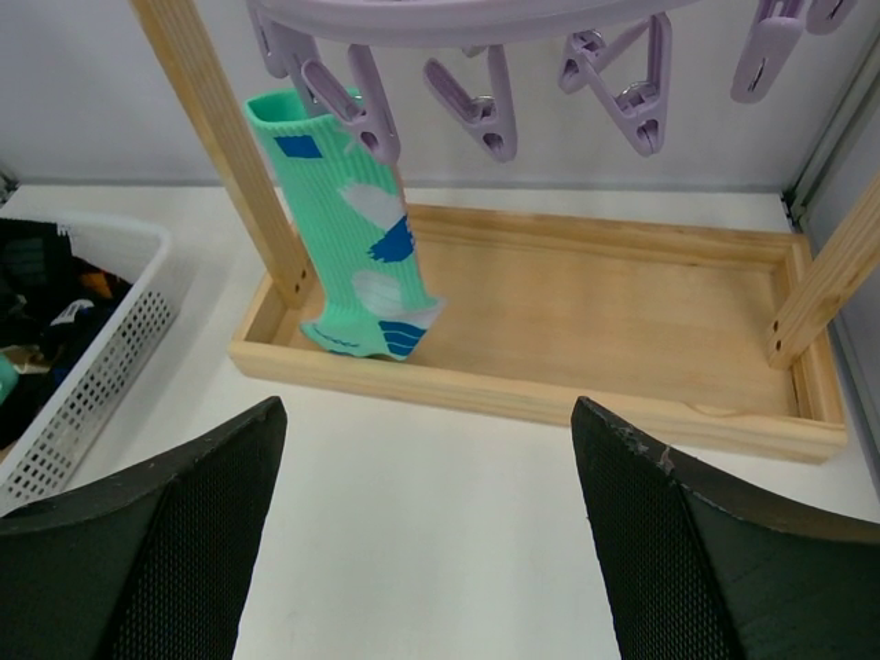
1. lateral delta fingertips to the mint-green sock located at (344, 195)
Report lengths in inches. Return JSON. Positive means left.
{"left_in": 2.0}
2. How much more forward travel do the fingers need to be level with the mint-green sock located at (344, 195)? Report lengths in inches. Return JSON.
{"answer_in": 7.1}
